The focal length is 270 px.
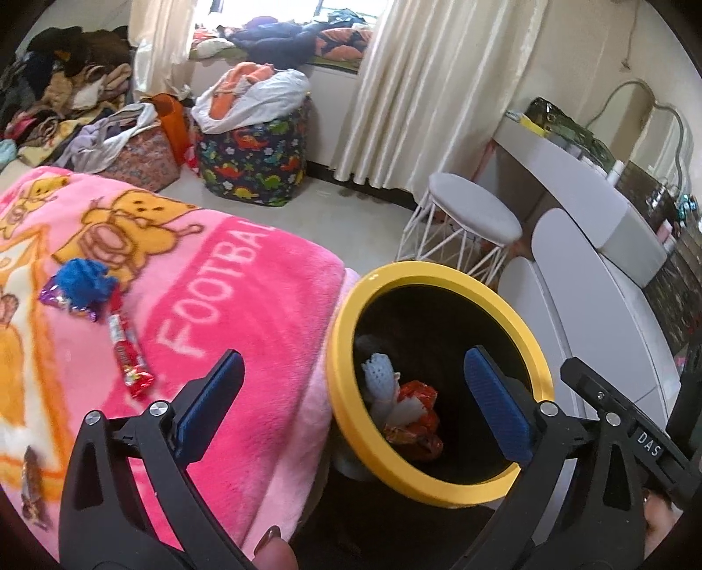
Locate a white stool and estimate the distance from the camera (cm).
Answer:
(469,227), 68.1 cm

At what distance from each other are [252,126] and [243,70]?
0.28 metres

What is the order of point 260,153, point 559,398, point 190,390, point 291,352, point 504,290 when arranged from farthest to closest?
point 260,153 → point 504,290 → point 559,398 → point 291,352 → point 190,390

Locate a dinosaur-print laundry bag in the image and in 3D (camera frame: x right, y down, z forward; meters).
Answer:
[254, 153], at (-0.378, -0.494, 0.937)

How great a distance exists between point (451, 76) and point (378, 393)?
1.23m

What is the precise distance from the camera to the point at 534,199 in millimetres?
1178

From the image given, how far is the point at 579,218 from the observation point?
1.543ft

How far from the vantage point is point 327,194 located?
136.7 cm

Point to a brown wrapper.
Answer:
(30,482)

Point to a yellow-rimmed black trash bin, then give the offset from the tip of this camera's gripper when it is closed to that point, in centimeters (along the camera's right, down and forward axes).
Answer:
(346, 350), offset (-0.3, 2.1, 7.4)

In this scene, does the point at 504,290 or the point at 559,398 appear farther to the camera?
the point at 504,290

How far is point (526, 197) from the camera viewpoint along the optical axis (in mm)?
1185

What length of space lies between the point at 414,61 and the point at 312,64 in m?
0.51

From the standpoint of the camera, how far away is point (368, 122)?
1.05 metres

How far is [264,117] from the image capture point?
32.70 inches

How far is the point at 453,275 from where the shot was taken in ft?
1.05

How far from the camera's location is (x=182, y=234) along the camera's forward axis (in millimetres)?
275

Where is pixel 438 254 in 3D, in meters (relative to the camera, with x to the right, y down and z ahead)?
(0.408, -0.112, 1.209)

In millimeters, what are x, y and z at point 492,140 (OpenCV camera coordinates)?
(683, -670, 1048)

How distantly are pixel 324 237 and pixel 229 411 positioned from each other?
1005mm

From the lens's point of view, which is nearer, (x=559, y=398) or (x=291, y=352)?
(x=291, y=352)

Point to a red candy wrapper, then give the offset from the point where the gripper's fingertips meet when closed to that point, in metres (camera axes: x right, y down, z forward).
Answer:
(127, 359), offset (-0.178, 0.029, 0.024)

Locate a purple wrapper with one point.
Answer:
(61, 301)
